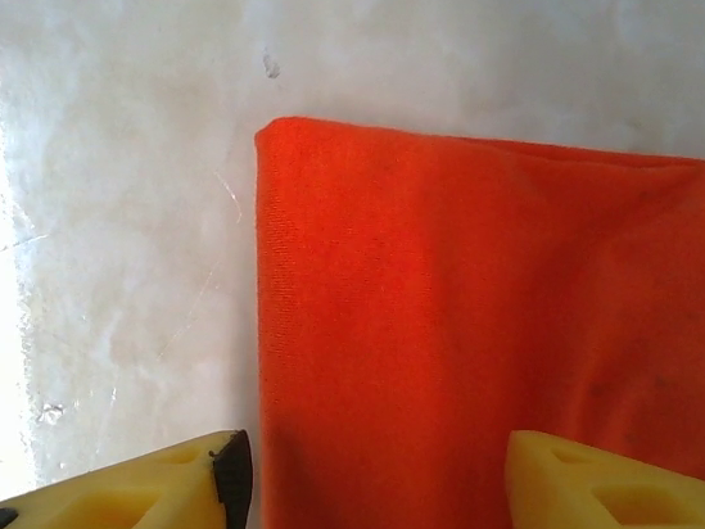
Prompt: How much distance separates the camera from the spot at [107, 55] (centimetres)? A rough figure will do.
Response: 12 cm.

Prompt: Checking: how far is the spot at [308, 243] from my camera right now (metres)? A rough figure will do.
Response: 0.11 m.

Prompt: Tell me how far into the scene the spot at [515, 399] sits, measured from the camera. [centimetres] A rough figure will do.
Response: 12 cm.

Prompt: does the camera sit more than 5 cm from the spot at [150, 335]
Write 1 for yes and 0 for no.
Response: 1

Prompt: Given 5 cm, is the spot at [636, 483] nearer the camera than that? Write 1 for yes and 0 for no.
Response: 0

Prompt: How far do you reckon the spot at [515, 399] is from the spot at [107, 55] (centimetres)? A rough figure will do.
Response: 12 cm.

